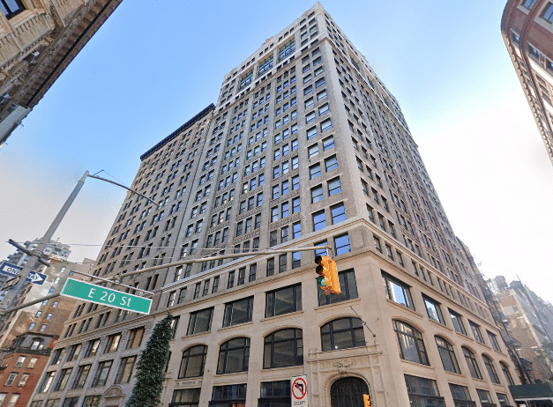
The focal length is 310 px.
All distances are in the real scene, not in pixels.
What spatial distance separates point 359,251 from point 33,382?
6960 cm

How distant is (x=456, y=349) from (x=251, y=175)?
3053 cm

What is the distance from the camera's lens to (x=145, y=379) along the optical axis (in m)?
26.3

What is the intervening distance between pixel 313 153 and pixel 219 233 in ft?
52.0

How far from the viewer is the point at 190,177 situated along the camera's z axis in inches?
2191

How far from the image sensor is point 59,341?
4937 cm

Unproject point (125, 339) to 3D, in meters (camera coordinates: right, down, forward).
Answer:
(-18.86, 17.03, 38.42)

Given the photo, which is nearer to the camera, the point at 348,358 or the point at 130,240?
the point at 348,358

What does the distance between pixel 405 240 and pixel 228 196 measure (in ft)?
78.9

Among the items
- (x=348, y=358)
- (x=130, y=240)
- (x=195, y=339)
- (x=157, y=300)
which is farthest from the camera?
(x=130, y=240)

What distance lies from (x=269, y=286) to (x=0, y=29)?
2500 centimetres

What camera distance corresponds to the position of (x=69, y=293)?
964cm

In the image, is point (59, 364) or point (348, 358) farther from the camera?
point (59, 364)

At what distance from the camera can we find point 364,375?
20.1 metres

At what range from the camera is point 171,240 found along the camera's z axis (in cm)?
4702

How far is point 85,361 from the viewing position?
41216 mm

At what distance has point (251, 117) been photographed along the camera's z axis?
53.6 meters

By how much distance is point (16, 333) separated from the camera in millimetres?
66214

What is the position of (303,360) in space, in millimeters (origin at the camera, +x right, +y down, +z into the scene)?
(2075, 11928, 23040)

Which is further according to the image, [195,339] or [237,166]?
[237,166]

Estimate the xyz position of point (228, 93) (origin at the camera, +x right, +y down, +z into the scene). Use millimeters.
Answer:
(-10663, -24639, 69003)

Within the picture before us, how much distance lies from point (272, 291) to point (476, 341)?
24.8 m

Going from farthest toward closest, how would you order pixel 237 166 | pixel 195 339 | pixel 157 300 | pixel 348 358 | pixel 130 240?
pixel 130 240, pixel 237 166, pixel 157 300, pixel 195 339, pixel 348 358
